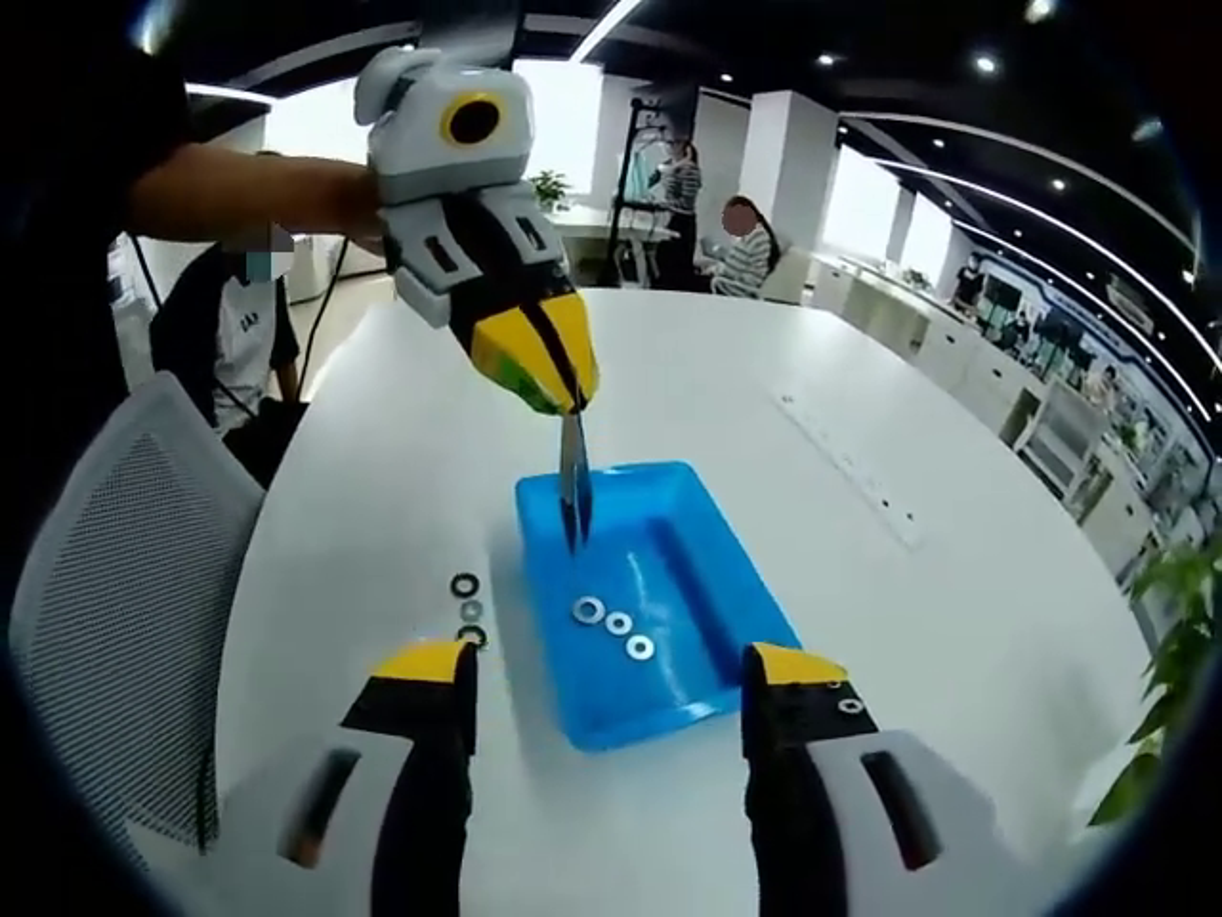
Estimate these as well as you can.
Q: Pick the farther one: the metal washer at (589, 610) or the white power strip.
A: The white power strip.
